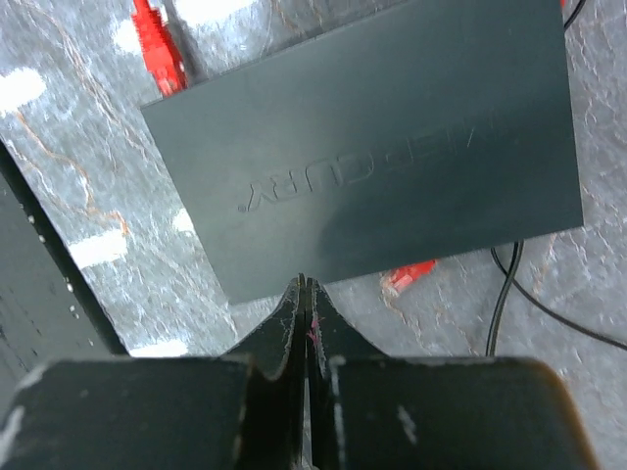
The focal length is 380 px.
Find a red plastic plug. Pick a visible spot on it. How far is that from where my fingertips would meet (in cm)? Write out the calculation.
Where the fingertips would meet: at (306, 289), depth: about 14.9 cm
Red plastic plug: at (162, 56), depth: about 15.8 cm
Forward = object depth - fingertip depth = 15.8 - 14.9 = 0.9 cm
Right of the fingertips: about -6.0 cm
Down from the fingertips: about -9.5 cm
Straight-line distance = sqrt(forward^2 + right^2 + down^2) = sqrt(0.9^2 + (-6.0)^2 + (-9.5)^2) = 11.3 cm
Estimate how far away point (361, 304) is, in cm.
21.4
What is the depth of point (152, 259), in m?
0.216
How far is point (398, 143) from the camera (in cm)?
14.9
